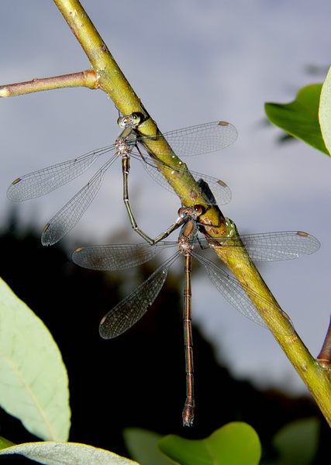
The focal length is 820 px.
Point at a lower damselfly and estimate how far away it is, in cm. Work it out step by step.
Location: (215, 273)
Edge pixels: (101, 322), (317, 245)
Apparent span = sqrt((317 - 101)^2 + (322 - 245)^2) = 229 px
True span: about 5.0 cm
Depth = focal length * true span / apparent span = 820 * 5.0 / 229 = 17.9 cm
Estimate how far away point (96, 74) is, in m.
0.115
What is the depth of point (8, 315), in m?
0.123
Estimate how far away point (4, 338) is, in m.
0.125
